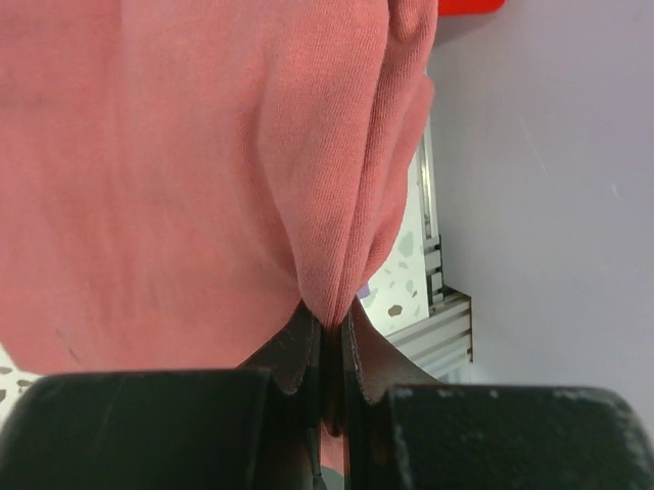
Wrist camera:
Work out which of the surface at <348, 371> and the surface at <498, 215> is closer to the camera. the surface at <348, 371>
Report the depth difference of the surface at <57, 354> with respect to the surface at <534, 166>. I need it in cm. -12.1 cm
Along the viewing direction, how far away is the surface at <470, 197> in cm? 44.6 cm
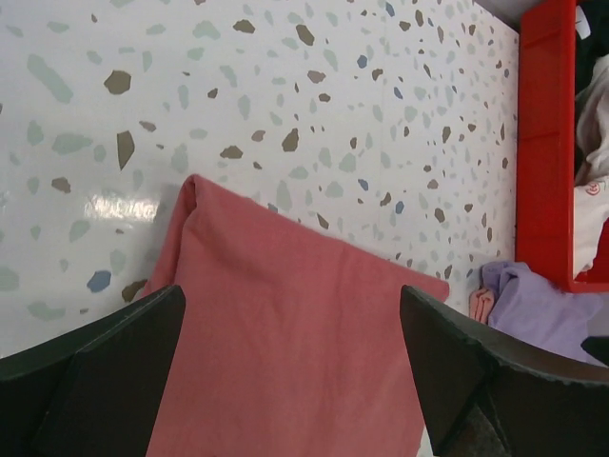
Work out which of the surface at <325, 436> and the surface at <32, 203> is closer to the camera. the surface at <32, 203>
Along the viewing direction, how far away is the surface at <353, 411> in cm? 31.4 cm
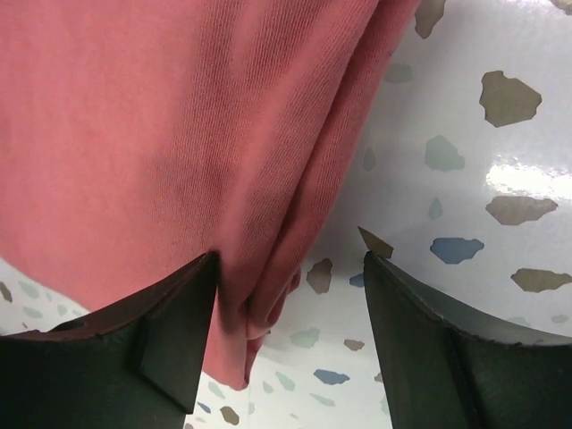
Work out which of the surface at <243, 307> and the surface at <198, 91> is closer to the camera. the surface at <198, 91>
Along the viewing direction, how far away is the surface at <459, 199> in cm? 12.8 cm
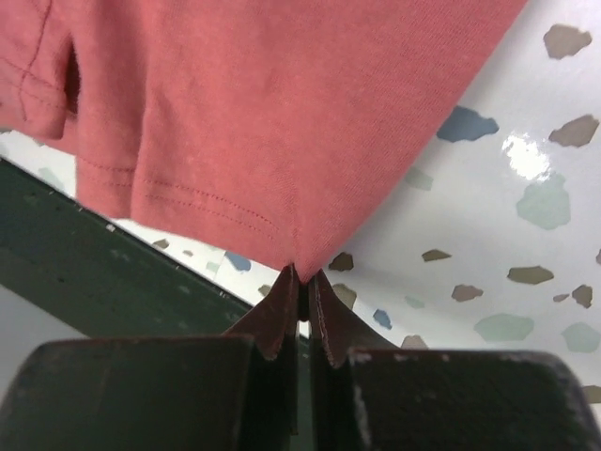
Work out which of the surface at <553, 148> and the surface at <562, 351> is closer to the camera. the surface at <553, 148>
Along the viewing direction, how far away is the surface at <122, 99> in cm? 12.7 cm
